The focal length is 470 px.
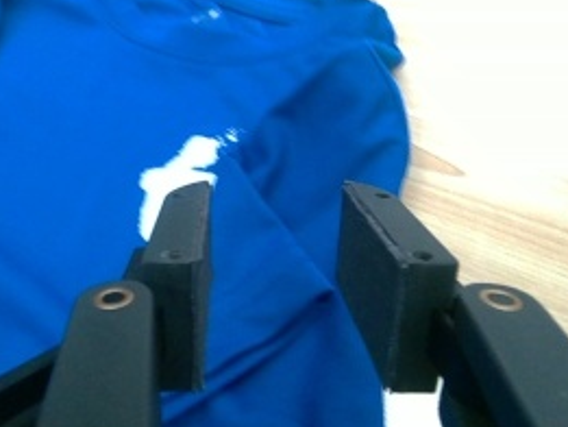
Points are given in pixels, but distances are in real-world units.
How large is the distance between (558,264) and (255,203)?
9.7 centimetres

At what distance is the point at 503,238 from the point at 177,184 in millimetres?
111

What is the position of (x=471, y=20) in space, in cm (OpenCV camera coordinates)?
(8.3, -8.7, 21.8)

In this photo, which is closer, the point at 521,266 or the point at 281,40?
the point at 521,266

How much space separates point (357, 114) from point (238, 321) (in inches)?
3.47

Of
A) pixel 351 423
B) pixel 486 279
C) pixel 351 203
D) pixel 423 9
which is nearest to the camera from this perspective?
pixel 351 203

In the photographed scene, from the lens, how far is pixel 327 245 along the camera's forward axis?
15.5 centimetres

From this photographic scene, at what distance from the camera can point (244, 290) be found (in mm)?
147

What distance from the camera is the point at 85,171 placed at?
0.169 m

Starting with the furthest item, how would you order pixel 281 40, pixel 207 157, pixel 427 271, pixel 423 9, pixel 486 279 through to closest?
pixel 423 9 → pixel 281 40 → pixel 207 157 → pixel 486 279 → pixel 427 271

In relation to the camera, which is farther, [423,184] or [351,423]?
[423,184]

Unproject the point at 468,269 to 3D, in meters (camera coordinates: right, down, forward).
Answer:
(0.057, 0.017, 0.155)

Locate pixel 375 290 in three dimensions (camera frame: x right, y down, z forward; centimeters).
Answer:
(1.6, 1.4, 8.7)

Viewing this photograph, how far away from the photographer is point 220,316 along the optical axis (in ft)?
0.467

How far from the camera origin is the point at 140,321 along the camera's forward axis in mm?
63

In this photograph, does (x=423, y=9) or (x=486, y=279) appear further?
(x=423, y=9)

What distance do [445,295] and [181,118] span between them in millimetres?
134

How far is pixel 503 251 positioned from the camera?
0.159m

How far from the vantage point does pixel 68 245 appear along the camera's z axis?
0.152 m

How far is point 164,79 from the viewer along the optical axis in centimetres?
19.3

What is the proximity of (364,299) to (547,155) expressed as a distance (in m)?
0.123

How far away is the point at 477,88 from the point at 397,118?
4.3cm

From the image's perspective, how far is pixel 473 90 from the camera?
19.5 centimetres
